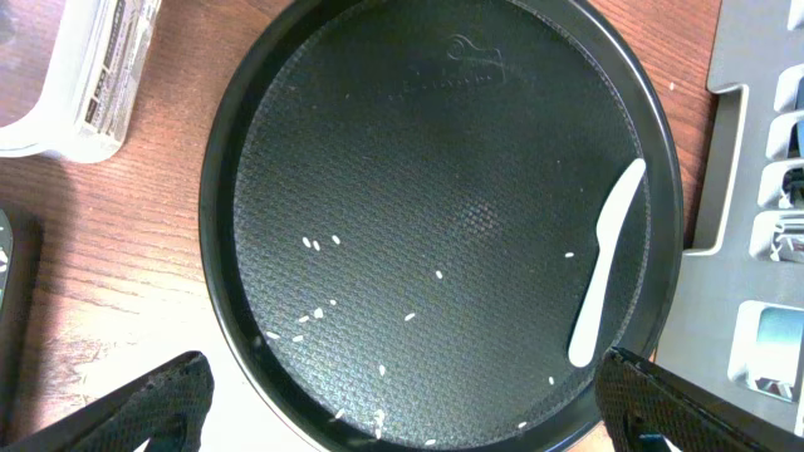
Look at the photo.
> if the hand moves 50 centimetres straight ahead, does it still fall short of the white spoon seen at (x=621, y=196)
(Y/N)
N
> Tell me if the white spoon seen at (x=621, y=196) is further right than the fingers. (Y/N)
Y
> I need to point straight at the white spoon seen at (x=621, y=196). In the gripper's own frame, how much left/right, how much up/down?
17.6 centimetres right and 5.1 centimetres down
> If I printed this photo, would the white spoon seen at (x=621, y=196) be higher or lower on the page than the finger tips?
higher
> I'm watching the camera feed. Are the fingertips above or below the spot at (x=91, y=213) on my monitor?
below
